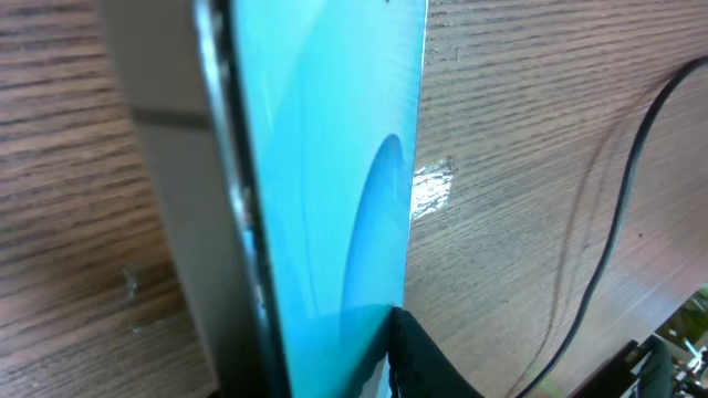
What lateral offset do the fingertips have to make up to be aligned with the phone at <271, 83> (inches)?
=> About 0.5 in to the left.
